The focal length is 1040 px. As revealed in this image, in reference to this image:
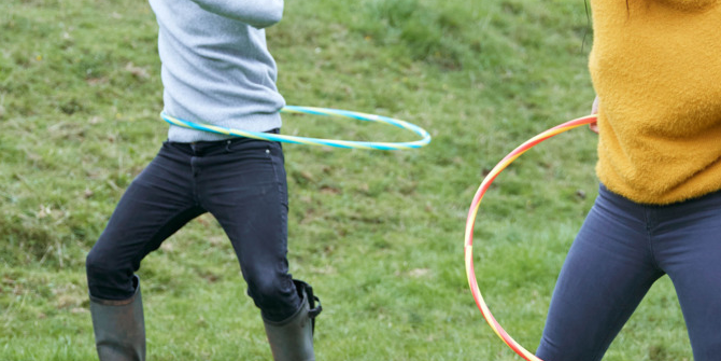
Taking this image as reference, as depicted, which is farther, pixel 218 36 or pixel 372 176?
pixel 372 176

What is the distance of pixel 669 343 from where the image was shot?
18.4ft

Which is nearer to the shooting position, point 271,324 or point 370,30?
point 271,324

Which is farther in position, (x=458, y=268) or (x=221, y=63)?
(x=458, y=268)

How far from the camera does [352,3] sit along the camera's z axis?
11155 mm

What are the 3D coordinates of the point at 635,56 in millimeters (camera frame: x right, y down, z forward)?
(760, -342, 2852)

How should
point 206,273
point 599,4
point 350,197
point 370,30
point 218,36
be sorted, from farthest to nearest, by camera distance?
point 370,30
point 350,197
point 206,273
point 218,36
point 599,4

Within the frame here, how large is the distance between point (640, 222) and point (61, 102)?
600 centimetres

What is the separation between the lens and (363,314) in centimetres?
620

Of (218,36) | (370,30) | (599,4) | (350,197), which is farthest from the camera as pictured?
(370,30)

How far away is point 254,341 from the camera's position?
5.62 metres

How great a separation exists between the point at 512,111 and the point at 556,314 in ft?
23.4

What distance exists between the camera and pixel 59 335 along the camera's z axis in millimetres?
5636

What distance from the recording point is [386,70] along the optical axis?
10.1 metres

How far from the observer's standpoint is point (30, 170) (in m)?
7.11

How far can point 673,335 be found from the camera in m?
5.77

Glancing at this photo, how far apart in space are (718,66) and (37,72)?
21.7 ft

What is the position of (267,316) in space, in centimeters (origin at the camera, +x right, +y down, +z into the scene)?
(-39, 57, 435)

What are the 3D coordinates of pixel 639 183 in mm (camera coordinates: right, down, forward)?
(780, 9, 2888)

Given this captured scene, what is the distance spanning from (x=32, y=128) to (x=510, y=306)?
147 inches

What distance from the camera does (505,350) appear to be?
561 centimetres

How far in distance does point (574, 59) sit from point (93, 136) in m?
5.87

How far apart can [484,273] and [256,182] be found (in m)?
3.18
